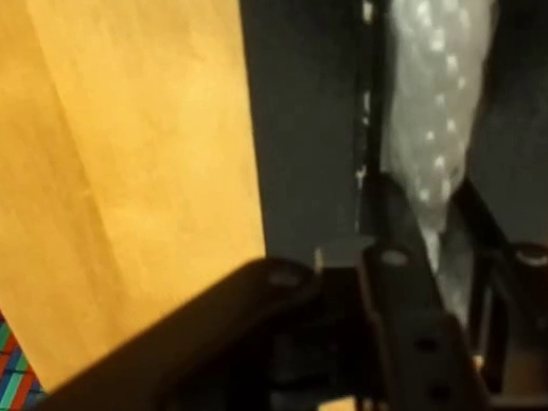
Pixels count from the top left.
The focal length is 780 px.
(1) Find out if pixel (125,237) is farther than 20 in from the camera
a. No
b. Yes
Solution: a.
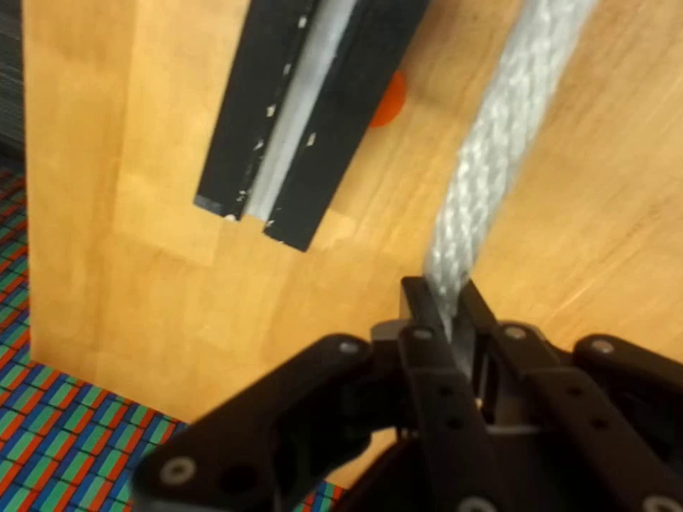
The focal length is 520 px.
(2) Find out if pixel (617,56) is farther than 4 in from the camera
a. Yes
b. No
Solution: a.
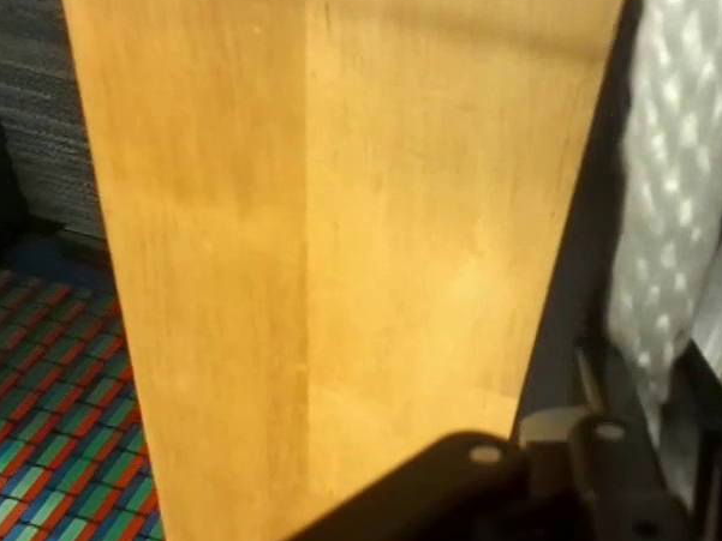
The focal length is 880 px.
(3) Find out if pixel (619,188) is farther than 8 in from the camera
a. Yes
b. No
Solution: b.
